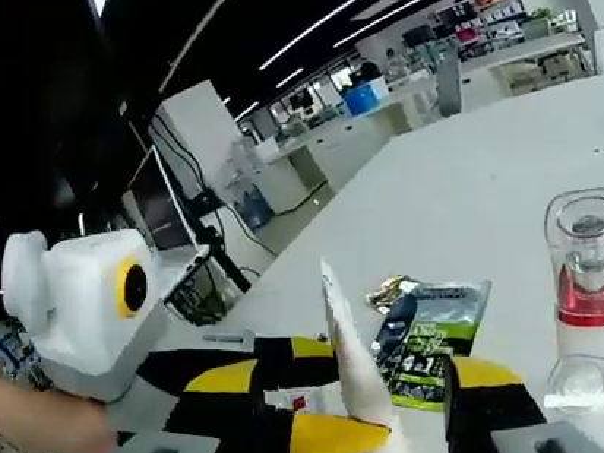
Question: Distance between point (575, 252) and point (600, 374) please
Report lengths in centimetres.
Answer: 5.1 cm

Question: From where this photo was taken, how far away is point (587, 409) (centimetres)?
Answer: 5.9 cm

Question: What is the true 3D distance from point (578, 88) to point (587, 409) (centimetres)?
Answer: 95.3 cm

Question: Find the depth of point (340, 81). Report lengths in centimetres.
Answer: 512.7 cm

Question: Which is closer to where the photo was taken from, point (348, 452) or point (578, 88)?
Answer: point (348, 452)

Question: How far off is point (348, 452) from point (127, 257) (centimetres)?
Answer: 12.9 cm

